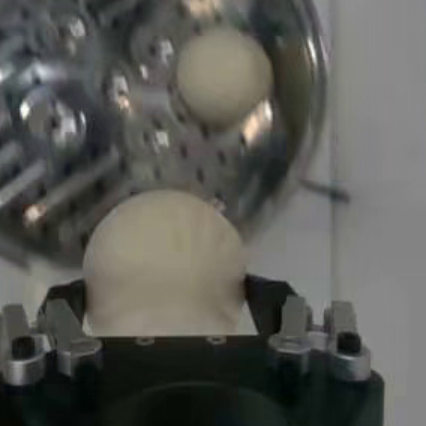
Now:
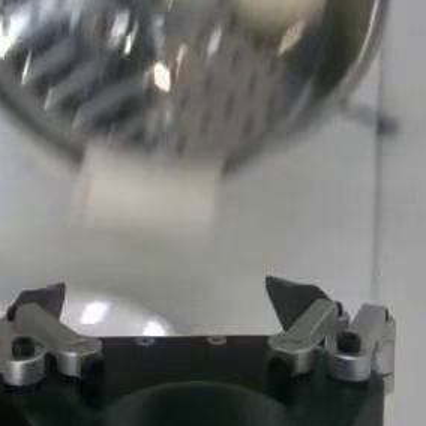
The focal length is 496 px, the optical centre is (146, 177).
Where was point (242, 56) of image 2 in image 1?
[191, 144]
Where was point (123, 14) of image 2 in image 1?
[71, 112]
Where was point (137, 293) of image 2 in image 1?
hidden
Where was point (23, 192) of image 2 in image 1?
out of view
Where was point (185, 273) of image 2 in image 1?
hidden
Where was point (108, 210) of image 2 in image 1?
hidden
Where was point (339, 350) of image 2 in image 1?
on the gripper
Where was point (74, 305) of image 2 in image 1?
hidden
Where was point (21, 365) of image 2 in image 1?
on the gripper
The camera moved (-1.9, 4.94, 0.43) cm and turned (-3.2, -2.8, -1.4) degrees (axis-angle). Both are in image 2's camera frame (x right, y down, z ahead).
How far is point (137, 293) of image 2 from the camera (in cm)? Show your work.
Same point in image 1: hidden, so can't triangulate
Estimated depth ≈ 48.4 cm
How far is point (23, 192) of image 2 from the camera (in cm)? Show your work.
Same point in image 1: out of view, so can't triangulate
Estimated depth ≈ 47.9 cm
